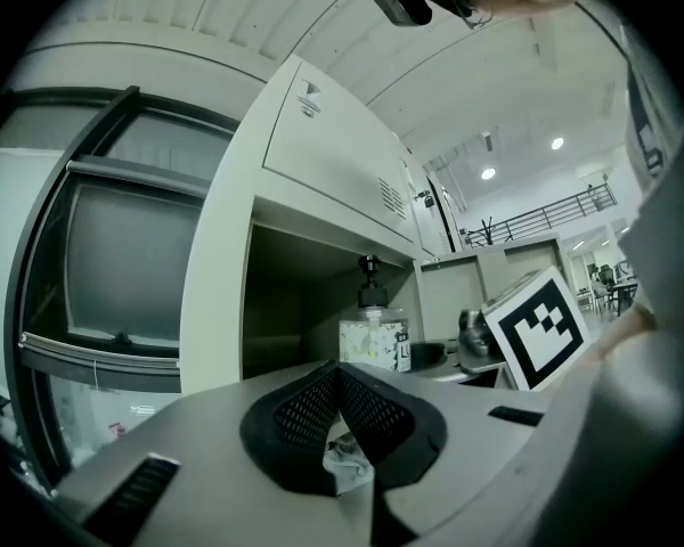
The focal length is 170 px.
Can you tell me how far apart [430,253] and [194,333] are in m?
0.37

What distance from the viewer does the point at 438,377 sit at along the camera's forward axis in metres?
0.09

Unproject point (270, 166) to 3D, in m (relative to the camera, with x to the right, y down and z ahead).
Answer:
(-0.057, -0.086, 0.119)

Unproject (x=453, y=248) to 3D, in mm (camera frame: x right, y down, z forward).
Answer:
(365, -80, 506)

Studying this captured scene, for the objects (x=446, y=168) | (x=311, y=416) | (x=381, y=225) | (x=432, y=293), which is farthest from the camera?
(x=446, y=168)

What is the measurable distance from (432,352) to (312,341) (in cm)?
37.2

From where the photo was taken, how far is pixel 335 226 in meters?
0.16

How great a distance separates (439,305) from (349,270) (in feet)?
0.69

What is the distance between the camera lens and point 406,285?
11.35 inches

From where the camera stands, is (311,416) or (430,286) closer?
(311,416)

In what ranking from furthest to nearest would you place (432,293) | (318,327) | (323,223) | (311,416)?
(318,327) → (432,293) → (323,223) → (311,416)

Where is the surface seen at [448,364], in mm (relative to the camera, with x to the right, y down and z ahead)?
(80, 68, 109)

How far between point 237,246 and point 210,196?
3.6 cm

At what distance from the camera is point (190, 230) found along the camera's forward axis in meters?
0.62

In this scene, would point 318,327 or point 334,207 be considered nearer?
point 334,207

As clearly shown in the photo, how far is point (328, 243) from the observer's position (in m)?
0.18

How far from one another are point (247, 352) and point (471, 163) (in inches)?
231.31

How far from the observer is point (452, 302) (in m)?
0.23

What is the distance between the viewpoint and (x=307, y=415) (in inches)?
2.59

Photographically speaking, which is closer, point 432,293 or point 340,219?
point 340,219

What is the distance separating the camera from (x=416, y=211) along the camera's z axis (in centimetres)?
33.8

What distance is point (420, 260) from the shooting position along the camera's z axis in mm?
257

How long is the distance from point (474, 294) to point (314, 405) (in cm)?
25.6
